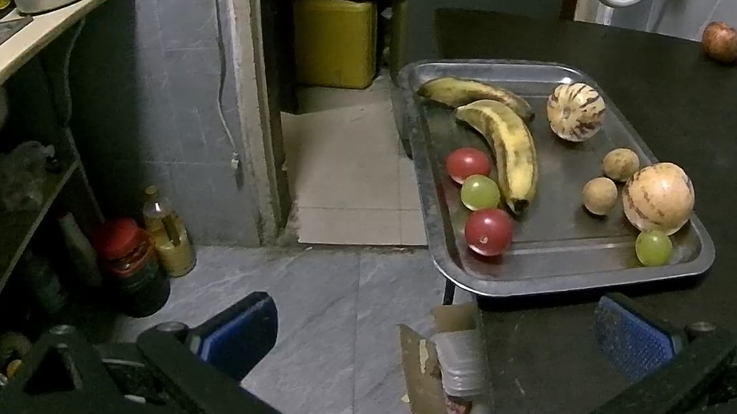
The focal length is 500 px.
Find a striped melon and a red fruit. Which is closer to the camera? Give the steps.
Striped melon: at (574, 106), depth ≈ 40.6 cm
Red fruit: at (489, 227), depth ≈ 30.0 cm
Depths: 30.0 < 40.6
Closer: red fruit
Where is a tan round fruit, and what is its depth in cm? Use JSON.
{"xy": [657, 197], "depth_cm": 31.3}
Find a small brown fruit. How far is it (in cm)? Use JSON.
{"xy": [619, 163], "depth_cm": 37.8}
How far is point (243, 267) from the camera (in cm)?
122.4
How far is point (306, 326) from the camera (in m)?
1.10
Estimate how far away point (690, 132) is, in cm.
47.7
